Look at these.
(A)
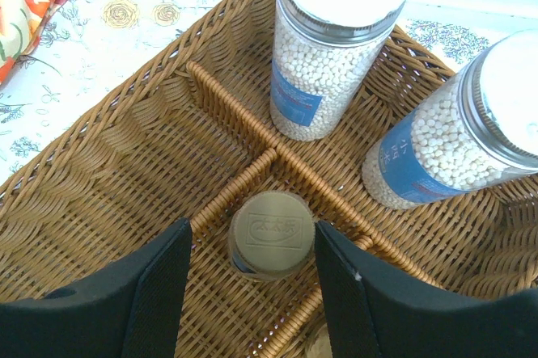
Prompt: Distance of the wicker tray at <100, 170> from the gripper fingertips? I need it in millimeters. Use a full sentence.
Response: From the end effector fingertips to the wicker tray at <100, 170> it is 169 mm.

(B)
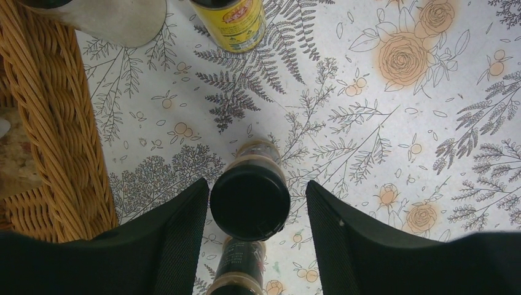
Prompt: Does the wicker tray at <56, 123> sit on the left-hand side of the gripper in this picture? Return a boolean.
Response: True

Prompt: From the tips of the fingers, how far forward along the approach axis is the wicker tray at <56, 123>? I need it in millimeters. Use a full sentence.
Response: The fingertips would draw even with the wicker tray at <56, 123> after a forward move of 55 mm.

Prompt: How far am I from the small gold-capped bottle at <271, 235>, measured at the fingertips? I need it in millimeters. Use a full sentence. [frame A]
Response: The gap between the jaw tips and the small gold-capped bottle at <271, 235> is about 23 mm.

